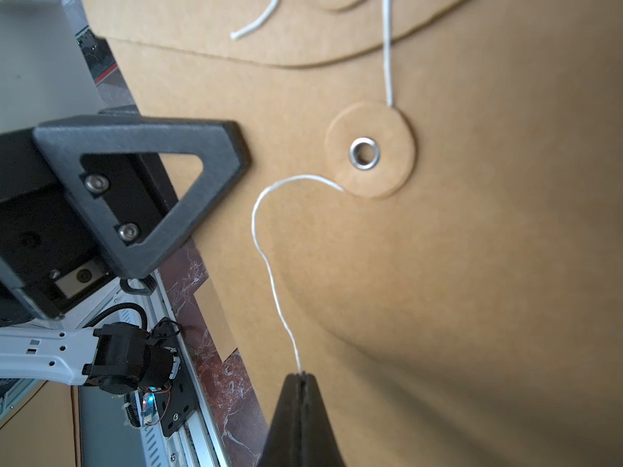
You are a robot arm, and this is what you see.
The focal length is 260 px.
The metal eyelet at (369, 152) lies at roughly 7.1 cm from the camera.
The point at (73, 426) lies at roughly 48.4 cm from the camera.
The point at (301, 260) lies at roughly 10.0 cm from the camera.
